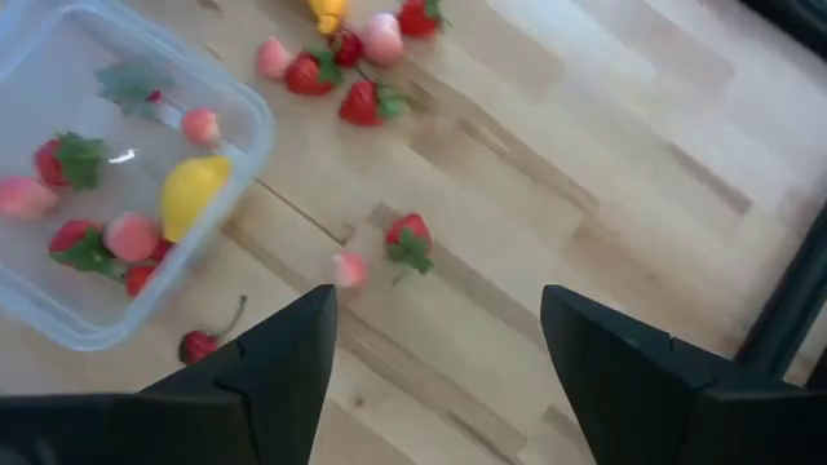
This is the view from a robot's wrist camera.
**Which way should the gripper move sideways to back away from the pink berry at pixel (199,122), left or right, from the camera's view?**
right

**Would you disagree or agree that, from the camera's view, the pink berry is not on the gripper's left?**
disagree

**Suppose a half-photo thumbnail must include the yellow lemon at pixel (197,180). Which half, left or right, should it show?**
left

